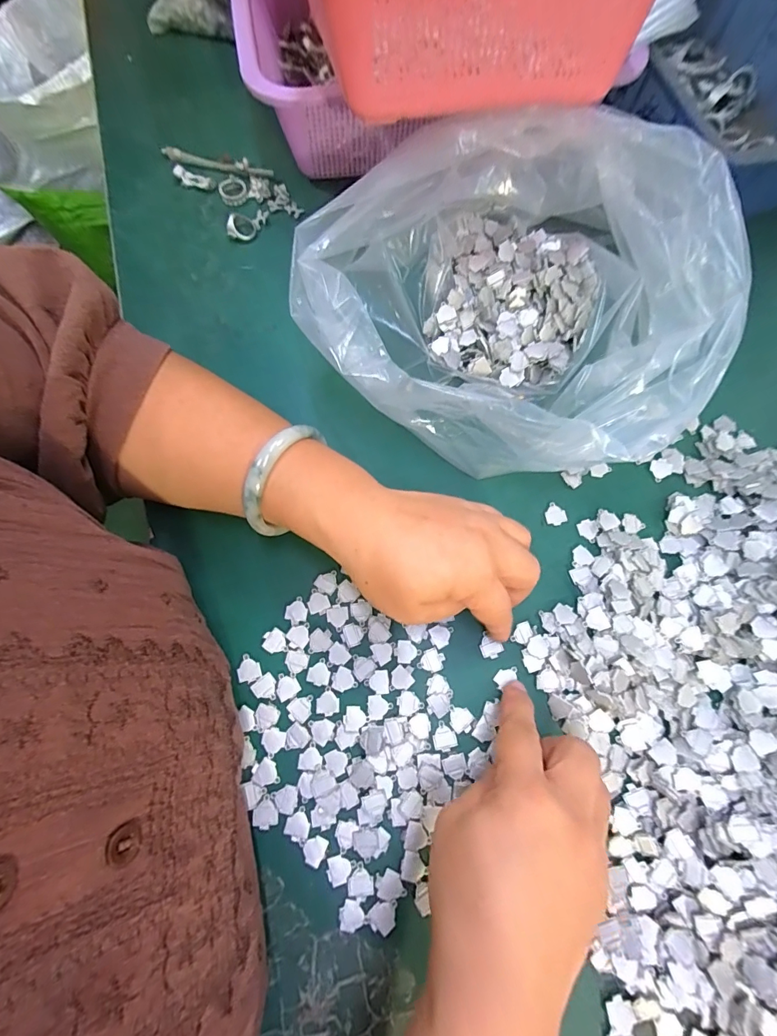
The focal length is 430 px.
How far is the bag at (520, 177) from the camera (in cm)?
29.0
